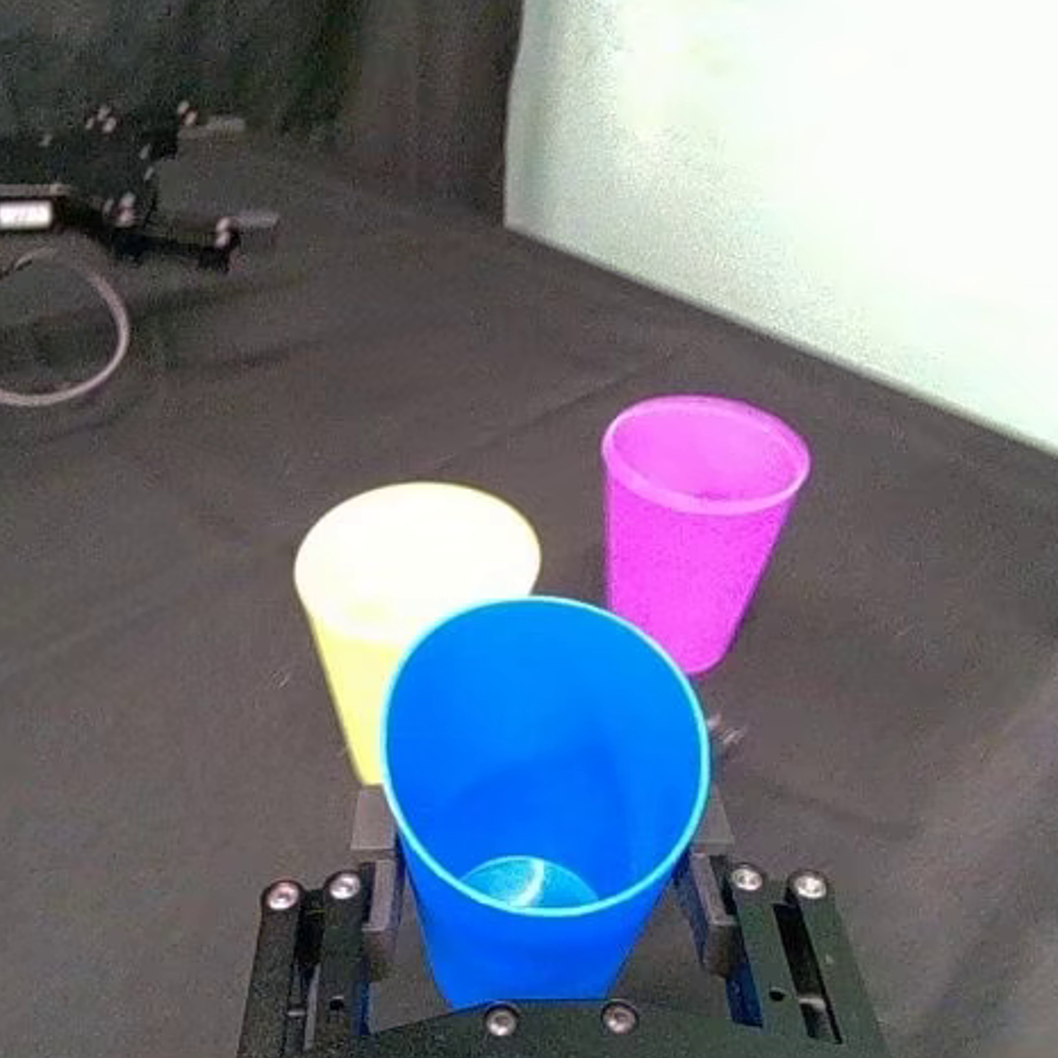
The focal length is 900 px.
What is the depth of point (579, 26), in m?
0.884
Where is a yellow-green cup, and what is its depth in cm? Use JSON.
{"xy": [408, 554], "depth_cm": 26.2}
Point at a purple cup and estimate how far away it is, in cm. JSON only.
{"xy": [706, 469], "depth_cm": 31.9}
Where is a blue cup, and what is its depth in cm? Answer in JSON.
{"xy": [549, 770], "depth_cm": 19.0}
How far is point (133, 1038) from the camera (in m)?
0.219
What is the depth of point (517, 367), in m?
0.500
